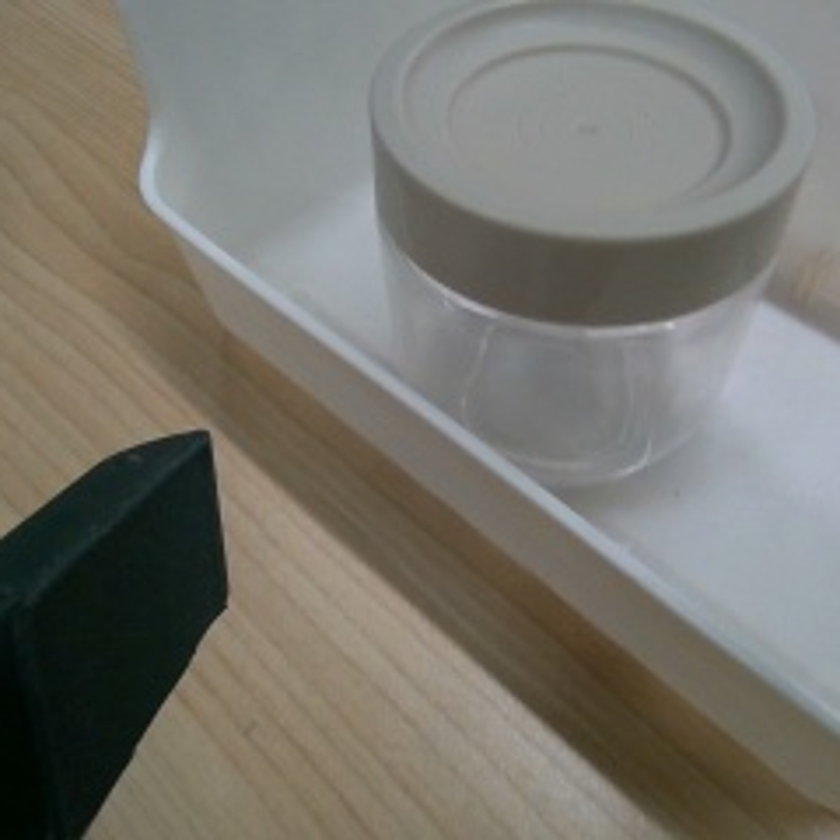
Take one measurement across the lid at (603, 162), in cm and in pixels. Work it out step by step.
Actual size ≈ 7.0 cm
Edges: (376, 162), (803, 162)
Size in the image = 803 - 376 = 427 px
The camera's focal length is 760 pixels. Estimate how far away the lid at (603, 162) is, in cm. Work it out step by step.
Distance from the camera = focal length * actual size / size in the image = 760 * 7.0 / 427 = 12.5 cm
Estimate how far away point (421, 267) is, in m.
0.13
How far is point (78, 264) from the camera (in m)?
0.24
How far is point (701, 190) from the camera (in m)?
0.13
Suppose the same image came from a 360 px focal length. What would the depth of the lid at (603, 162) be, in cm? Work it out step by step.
Distance from the camera = focal length * actual size / size in the image = 360 * 7.0 / 427 = 5.9 cm
